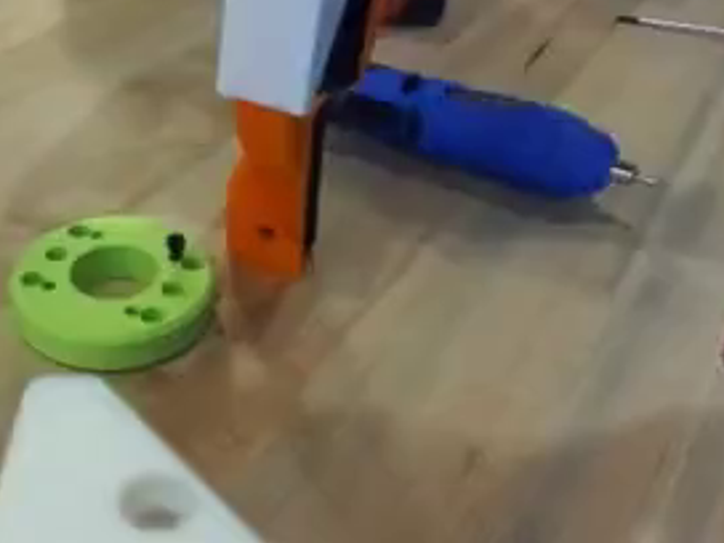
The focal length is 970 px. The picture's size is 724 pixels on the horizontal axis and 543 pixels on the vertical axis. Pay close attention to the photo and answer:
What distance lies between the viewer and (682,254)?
0.509m

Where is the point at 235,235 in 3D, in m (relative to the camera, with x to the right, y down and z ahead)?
(-0.060, -0.017, 0.455)

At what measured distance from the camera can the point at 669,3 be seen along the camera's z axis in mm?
779

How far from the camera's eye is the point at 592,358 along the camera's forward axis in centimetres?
43.7

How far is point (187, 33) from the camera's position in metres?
0.661

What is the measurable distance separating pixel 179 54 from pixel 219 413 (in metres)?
0.326

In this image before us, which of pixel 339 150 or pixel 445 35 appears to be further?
pixel 445 35

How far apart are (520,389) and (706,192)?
0.697 feet

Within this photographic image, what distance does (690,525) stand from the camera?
14.49 inches

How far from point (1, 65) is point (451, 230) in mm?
309

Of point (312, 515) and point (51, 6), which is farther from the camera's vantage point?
point (51, 6)

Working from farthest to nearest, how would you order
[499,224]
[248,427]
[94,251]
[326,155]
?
[326,155]
[499,224]
[94,251]
[248,427]

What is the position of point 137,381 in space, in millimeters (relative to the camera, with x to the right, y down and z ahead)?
(-93, 45, 393)

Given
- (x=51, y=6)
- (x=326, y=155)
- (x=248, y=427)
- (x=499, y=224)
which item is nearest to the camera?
(x=248, y=427)

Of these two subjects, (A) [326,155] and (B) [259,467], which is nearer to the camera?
(B) [259,467]

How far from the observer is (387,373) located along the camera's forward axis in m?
0.414

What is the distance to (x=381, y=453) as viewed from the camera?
14.90 inches

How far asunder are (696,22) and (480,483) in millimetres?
511

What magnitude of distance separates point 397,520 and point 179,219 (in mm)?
206

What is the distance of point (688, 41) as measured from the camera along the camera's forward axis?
727 millimetres

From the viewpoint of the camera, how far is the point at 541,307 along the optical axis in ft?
1.512

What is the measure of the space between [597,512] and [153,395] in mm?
177

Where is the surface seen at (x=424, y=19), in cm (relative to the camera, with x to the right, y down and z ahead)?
(4.4, -18.1, 70.3)
